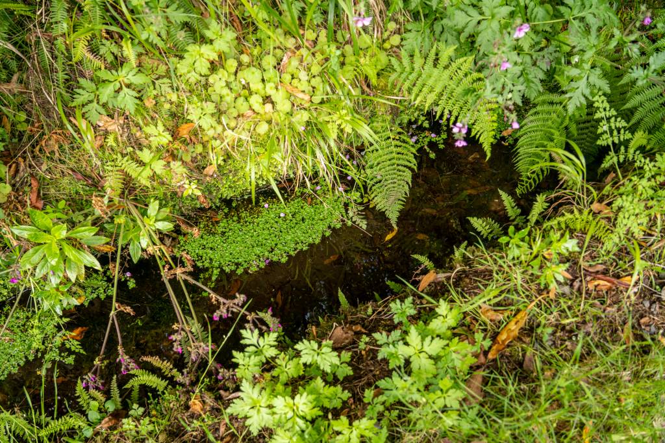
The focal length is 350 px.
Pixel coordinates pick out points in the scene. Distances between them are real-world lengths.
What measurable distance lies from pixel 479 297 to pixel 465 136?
1.29 metres

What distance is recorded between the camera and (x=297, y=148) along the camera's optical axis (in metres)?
2.36

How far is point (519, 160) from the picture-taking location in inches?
96.9

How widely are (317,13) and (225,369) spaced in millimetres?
2144

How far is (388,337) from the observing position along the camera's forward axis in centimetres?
201

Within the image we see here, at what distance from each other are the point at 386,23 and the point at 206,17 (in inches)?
41.6

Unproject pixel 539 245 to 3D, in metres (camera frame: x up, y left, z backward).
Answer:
(-0.13, -1.14, -1.92)

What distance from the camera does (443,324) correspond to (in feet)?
5.92

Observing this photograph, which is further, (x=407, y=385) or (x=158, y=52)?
(x=158, y=52)

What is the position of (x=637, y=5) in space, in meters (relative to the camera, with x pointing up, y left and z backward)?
(1.33, -1.87, -2.16)

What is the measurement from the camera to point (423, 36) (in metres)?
2.08

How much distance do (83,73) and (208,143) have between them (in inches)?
30.7

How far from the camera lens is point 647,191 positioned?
181 centimetres

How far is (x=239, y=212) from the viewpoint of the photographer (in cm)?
260

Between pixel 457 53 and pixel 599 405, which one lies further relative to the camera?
pixel 457 53

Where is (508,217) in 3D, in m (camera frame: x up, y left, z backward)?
(0.03, -1.23, -2.46)

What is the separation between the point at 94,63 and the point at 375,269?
2.11 metres

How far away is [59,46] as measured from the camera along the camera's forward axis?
189 cm

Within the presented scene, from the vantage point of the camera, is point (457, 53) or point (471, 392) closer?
point (471, 392)

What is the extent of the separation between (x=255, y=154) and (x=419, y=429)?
1.80 m

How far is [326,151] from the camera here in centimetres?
233
